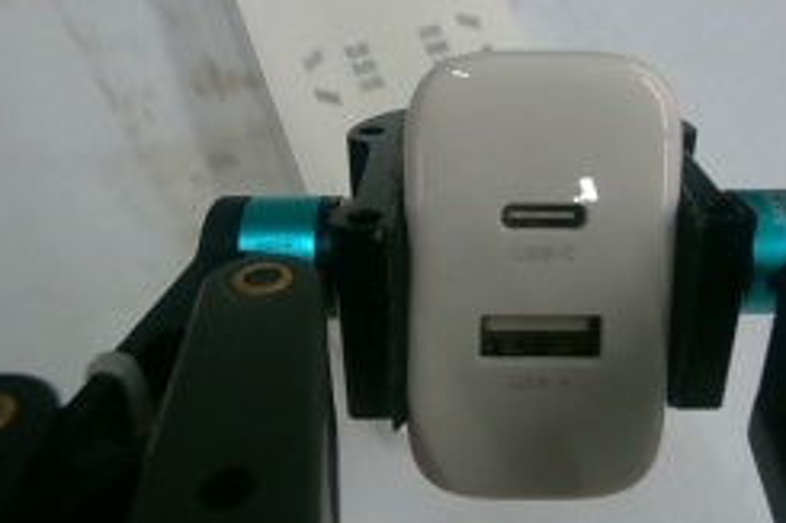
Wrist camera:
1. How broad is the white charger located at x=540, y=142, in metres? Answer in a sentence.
The white charger located at x=540, y=142 has a width of 0.035 m.
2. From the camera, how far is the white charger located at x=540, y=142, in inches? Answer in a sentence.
The white charger located at x=540, y=142 sits 3.6 in from the camera.
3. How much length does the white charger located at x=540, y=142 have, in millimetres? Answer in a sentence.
In the real world, the longest dimension of the white charger located at x=540, y=142 is about 61 mm.
